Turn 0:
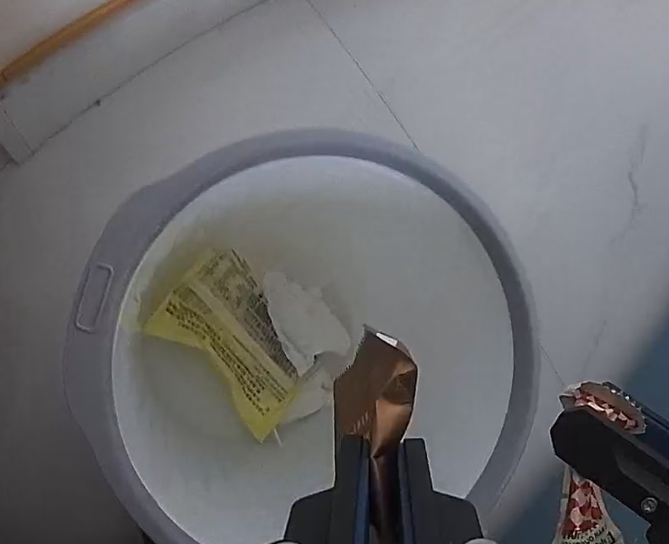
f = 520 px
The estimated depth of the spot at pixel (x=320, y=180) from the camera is 0.240 m.
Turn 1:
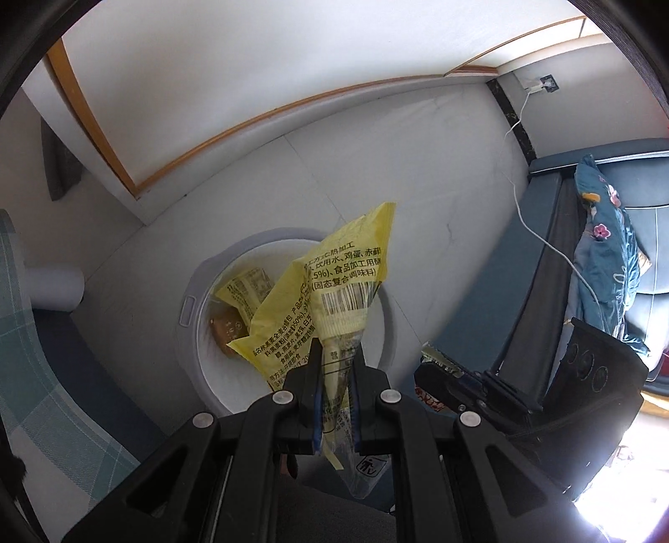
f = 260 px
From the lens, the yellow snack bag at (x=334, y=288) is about 0.104 m away.
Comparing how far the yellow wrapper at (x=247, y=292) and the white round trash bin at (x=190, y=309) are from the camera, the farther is the yellow wrapper.
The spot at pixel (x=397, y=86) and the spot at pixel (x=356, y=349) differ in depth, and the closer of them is the spot at pixel (x=356, y=349).
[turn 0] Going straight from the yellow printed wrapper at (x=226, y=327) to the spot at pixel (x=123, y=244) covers 0.173 m.
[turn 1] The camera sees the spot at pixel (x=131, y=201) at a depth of 0.219 m.
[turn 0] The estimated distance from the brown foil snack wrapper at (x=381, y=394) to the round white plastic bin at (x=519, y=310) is 0.138 m.
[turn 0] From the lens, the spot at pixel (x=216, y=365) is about 0.339 m away.
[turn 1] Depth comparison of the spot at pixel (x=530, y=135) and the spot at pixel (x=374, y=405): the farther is the spot at pixel (x=530, y=135).
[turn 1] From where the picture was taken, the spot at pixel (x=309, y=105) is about 0.317 m away.
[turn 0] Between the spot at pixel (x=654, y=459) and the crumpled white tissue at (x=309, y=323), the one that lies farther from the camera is the crumpled white tissue at (x=309, y=323).
